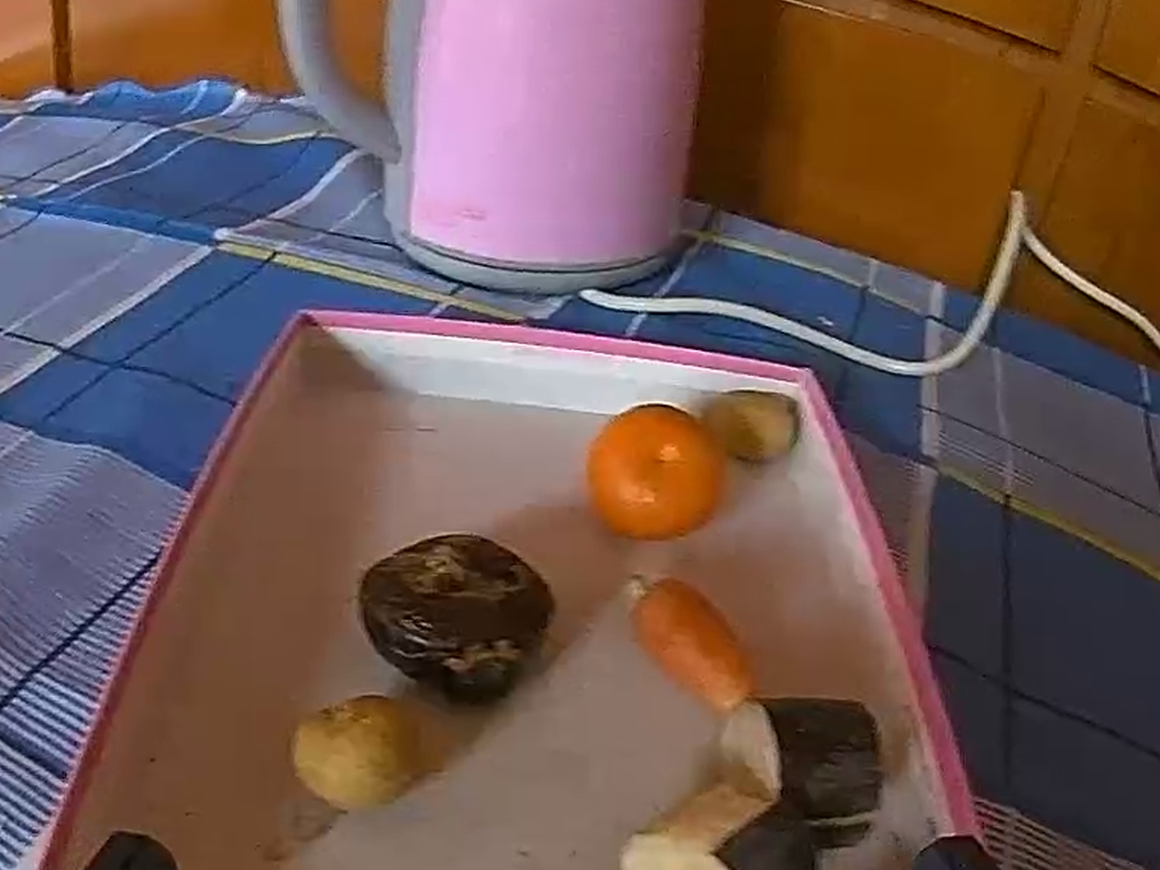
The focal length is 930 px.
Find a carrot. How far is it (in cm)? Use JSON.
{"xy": [678, 628], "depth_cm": 23.6}
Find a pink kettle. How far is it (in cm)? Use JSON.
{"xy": [526, 143], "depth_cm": 36.6}
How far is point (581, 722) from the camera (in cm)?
23.0
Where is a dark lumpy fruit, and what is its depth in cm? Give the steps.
Position in the image: (458, 614)
Endpoints: (377, 564), (533, 658)
Span in the image = sqrt((533 - 377)^2 + (658 - 564)^2) = 182 px
Real span ≈ 4.6 cm
Depth = focal length * real span / span in the image = 930 * 4.6 / 182 = 23.5 cm
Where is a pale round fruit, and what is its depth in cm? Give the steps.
Position in the image: (358, 751)
Endpoints: (297, 774), (420, 733)
Span in the image = sqrt((420 - 297)^2 + (774 - 733)^2) = 130 px
Real span ≈ 2.8 cm
Depth = focal length * real span / span in the image = 930 * 2.8 / 130 = 20.0 cm
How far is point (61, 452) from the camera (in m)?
0.29
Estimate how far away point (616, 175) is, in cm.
38.3
